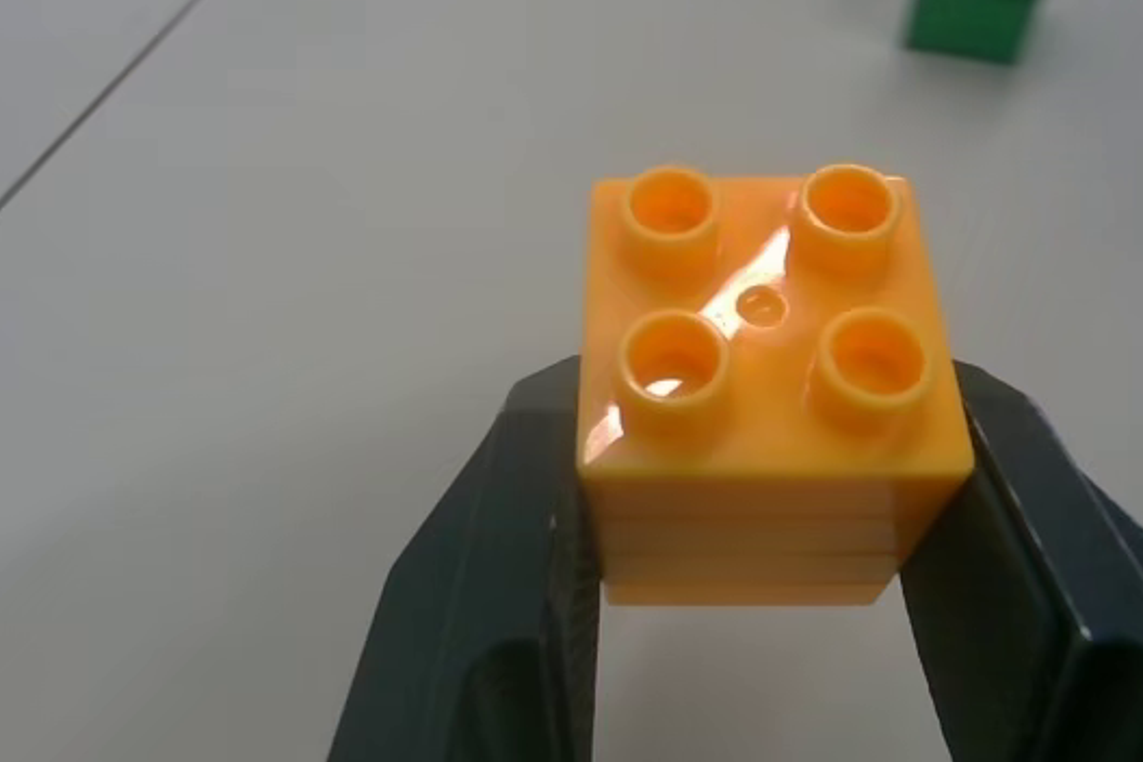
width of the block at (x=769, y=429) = 32 millimetres.
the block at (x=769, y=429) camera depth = 70 millimetres.
